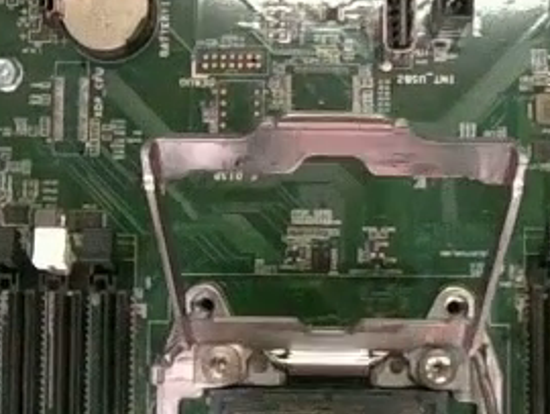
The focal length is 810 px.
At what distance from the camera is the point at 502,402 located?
0.17 m

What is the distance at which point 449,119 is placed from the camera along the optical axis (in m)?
0.18

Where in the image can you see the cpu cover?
(333,145)

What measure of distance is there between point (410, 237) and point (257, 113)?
0.145 ft

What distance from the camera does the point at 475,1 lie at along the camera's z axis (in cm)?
18.2

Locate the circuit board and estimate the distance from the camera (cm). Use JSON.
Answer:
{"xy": [273, 19], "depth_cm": 18.4}

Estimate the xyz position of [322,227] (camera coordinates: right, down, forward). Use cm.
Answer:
(1.1, 0.5, 18.1)

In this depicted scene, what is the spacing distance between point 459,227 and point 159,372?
7.3 cm

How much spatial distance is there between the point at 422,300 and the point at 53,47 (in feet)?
0.33

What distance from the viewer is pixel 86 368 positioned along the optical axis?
180mm

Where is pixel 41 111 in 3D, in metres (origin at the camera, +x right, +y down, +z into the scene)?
(-0.053, -0.022, 0.186)

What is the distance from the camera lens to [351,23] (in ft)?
0.60

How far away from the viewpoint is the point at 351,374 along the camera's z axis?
0.17 metres

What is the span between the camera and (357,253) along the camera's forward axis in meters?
0.18

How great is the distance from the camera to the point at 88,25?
0.18 metres

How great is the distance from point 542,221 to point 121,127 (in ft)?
0.32
